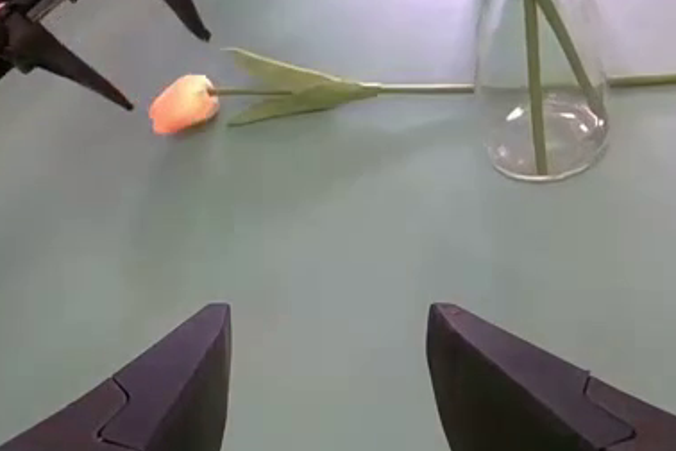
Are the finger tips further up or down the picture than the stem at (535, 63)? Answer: Down.
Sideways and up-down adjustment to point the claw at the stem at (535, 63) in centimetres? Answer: 9.0 centimetres to the right, 3.8 centimetres up.
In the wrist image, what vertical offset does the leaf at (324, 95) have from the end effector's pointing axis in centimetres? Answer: 1.1 centimetres up.
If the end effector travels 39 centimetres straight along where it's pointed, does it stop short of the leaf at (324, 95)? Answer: No.
